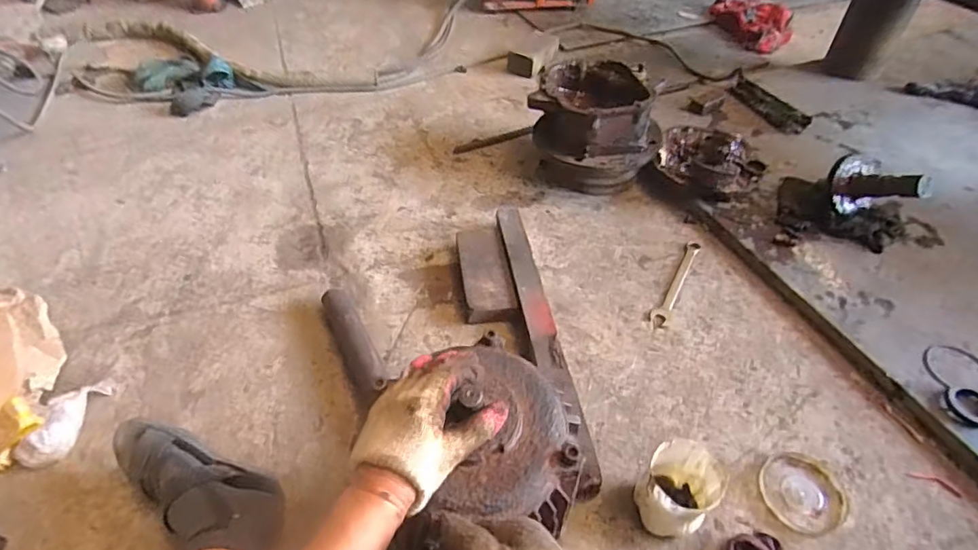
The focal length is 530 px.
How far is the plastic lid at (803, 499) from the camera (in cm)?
78.1
